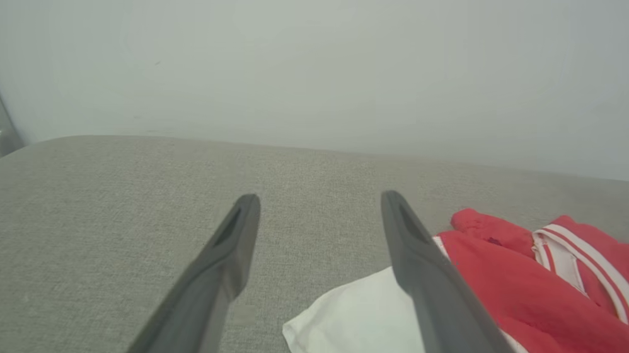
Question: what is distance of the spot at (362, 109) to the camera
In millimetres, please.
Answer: 591mm

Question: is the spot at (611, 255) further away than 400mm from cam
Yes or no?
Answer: no

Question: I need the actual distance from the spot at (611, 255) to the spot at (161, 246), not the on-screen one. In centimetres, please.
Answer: 34.5cm

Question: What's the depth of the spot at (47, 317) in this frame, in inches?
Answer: 7.8in

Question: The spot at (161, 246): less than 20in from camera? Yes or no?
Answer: yes

